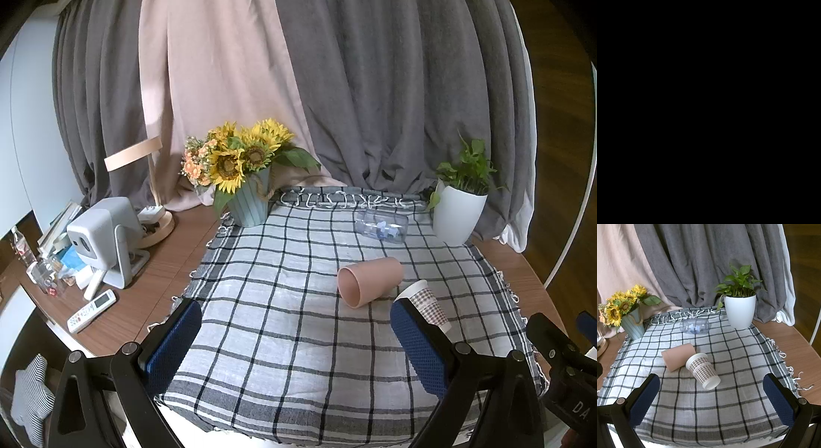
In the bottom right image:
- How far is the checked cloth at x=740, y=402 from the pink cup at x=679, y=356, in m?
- 0.227 m
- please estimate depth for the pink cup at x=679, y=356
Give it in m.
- 0.383 m
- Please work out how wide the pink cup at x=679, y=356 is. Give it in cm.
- 6.9 cm
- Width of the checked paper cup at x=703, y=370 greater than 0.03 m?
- Yes
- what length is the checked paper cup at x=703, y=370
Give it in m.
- 0.109 m
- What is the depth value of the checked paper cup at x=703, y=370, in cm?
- 32.2 cm
